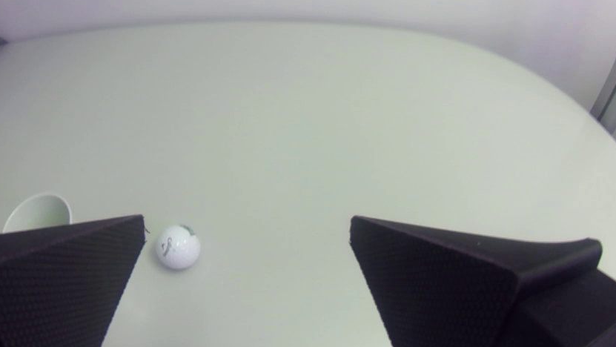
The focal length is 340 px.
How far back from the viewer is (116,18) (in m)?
0.639

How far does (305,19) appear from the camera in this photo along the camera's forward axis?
0.639 meters

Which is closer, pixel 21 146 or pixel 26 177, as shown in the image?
pixel 26 177

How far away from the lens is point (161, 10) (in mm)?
627

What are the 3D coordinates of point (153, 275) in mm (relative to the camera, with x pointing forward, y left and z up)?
(306, 150, -106)

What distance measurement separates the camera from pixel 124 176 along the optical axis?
382 millimetres

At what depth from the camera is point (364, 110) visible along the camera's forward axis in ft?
1.521

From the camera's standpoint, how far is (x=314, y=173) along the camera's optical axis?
394mm

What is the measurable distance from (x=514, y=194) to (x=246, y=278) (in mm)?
334

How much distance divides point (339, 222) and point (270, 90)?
9.35 inches

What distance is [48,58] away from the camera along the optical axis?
0.588m

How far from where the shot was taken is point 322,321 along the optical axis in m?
0.288

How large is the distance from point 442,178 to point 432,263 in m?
0.346

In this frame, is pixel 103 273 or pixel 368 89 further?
pixel 368 89

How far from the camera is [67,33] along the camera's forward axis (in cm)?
66.4

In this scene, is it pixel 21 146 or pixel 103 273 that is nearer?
pixel 103 273

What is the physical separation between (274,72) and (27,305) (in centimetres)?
51.1

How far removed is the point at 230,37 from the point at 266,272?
46.1cm

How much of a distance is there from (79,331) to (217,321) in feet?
0.794

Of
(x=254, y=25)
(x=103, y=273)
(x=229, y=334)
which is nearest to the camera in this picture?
(x=103, y=273)

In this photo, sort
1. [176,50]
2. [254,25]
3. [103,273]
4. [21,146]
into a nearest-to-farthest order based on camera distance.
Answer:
1. [103,273]
2. [21,146]
3. [176,50]
4. [254,25]

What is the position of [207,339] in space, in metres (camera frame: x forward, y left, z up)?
(0.270, 0.083, -0.152)

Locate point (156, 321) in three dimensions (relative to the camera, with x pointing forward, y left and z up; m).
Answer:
(0.275, 0.135, -0.144)
